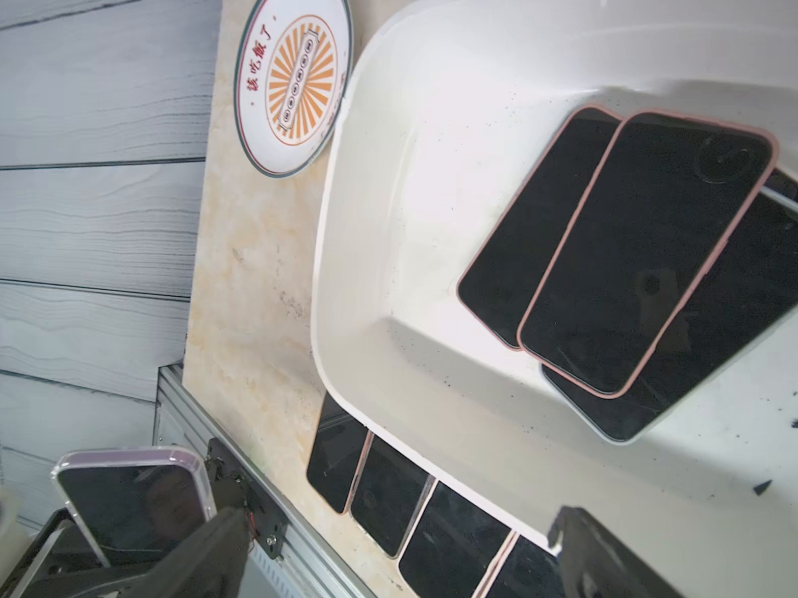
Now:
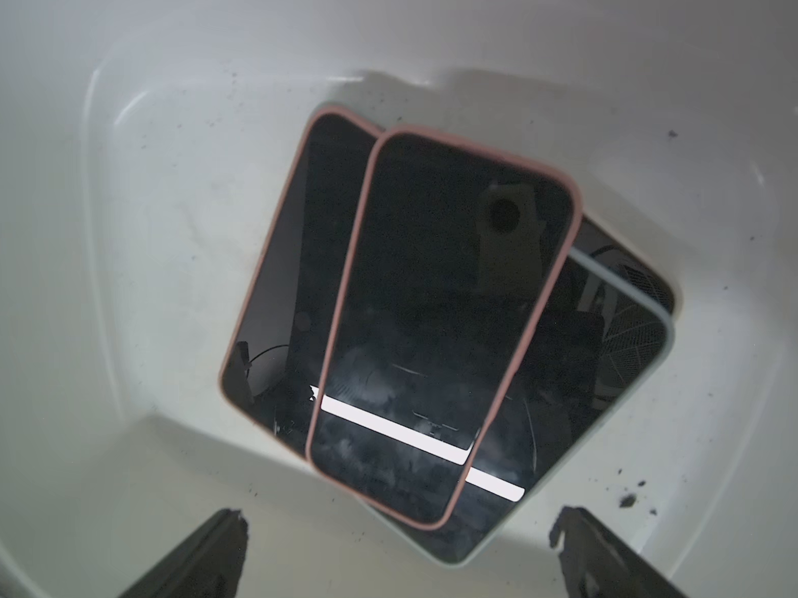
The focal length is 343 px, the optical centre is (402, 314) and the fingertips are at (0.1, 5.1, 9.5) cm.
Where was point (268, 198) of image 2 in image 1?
[517, 171]
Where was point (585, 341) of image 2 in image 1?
[770, 257]
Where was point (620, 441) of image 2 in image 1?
out of view
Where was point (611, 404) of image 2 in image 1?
[793, 305]
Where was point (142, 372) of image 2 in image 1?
[391, 286]
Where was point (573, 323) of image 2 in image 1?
[765, 239]
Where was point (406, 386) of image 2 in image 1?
[611, 279]
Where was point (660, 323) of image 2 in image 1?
out of view
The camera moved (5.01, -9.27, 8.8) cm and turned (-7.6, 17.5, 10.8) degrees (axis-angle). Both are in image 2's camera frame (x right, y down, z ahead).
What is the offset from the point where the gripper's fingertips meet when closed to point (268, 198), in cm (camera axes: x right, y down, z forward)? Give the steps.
In image 1: (517, 171)
Lens distortion: small
Without the rotation = (517, 171) rotated by (7.6, -17.5, -10.8) degrees = (379, 112)
Shift in x = 379 − 268 = 111 px
Pixels from centre = 379 − 402 = -23 px
Depth = (focal length × move right − pixels from centre × move ahead) / shift = (343 × 5.01 − (-23) × 8.8) / 111 = (1718.43 − (-202.4)) / 111 = 1920.83 / 111 = 17.3 cm
Right of the camera ≈ -6.8 cm
Down from the camera ≈ -5.5 cm
From the fingertips = (right, down, depth) − fingertips = (-6.8, -5.5, 17.3) − (0.1, 5.1, 9.5) = (-6.9, -10.6, 7.8) cm
Between the fingers? no
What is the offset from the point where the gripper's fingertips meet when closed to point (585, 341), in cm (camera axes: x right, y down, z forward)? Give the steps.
In image 1: (770, 257)
Lens distortion: small
Without the rotation = (770, 257) rotated by (7.6, -17.5, -10.8) degrees = (589, 179)
Shift in y = 179 − 341 = -162 px
Pixels from centre = 179 − 314 = -135 px
Depth = (focal length × move down − pixels from centre × move ahead) / shift = (343 × (-9.27) − (-135) × 8.8) / (-162) = (-3179.61 − (-1188)) / (-162) = -1991.61 / (-162) = 12.3 cm
Right of the camera = (x − centre x) × depth / focal length = (585 − 402) × 12.3 / 343 = 6.6 cm
Down from the camera = (y − centre y) × depth / focal length = (341 − 314) × 12.3 / 343 = 1.0 cm
From the fingertips = (right, down, depth) − fingertips = (6.6, 1.0, 12.3) − (0.1, 5.1, 9.5) = (6.5, -4.1, 2.8) cm
Between the fingers? no
